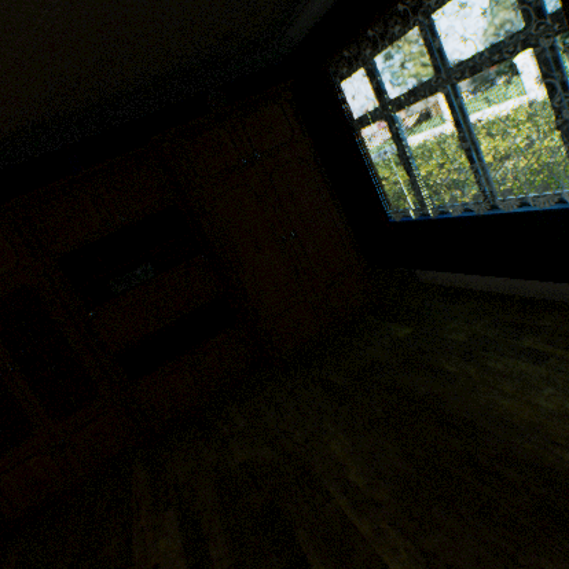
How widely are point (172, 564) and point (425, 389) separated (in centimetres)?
198

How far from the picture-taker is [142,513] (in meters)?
3.48

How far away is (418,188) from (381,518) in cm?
313

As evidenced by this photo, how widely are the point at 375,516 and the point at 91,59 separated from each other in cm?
366

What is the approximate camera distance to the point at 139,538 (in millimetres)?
3219

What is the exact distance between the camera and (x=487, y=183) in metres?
3.60

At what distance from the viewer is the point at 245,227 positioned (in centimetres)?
430

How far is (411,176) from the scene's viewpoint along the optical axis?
4383mm

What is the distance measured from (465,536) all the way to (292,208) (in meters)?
3.16

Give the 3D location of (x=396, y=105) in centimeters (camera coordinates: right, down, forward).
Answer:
(107, -171, 403)

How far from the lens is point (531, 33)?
2.61m

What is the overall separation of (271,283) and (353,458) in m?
2.00

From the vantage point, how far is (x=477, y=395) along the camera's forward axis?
2.88m

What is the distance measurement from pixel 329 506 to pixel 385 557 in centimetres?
51

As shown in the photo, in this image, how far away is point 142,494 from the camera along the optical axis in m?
3.73

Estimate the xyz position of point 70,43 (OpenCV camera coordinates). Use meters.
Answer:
(-1.44, -1.64, 2.93)

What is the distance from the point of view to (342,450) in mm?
3028

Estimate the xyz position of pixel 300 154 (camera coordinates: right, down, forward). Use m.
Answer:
(0.17, -1.34, 4.42)
